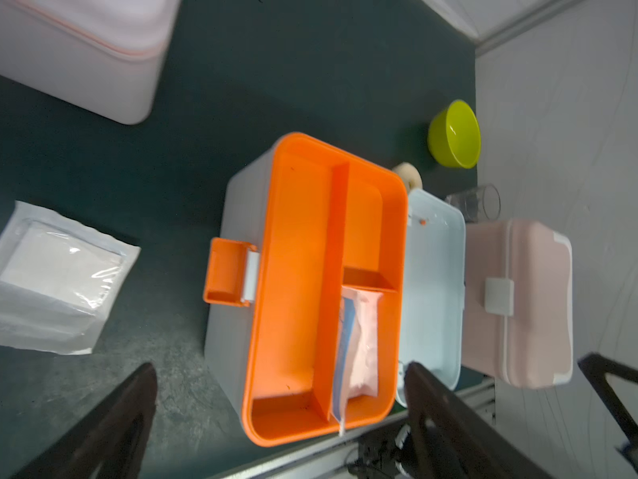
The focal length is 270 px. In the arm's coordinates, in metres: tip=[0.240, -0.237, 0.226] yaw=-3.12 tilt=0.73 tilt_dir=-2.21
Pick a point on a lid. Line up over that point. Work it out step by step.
Lid: at (433, 268)
Going straight down, the gripper lands at: (180, 300)
Error right in the image: about 0.298 m
Error up in the image: about 0.028 m
Image right, in the arm's axes = (cos(yaw), sin(yaw)) = (cos(-3.12), sin(-3.12)) = (-1.000, -0.022)
Image up, in the arm's axes = (-sin(yaw), cos(yaw)) = (0.022, -1.000)
Move = error right * image right + error up * image up = 0.298 * (-1.000, -0.022) + 0.028 * (0.022, -1.000) = (-0.297, -0.035) m
New position = tip + move = (0.240, -0.237) + (-0.297, -0.035) = (-0.057, -0.272) m
Length of the move = sqrt((-0.297)^2 + (-0.035)^2) = 0.299 m
Lined up already (within 0.02 m)? 0.299 >= 0.02, so no
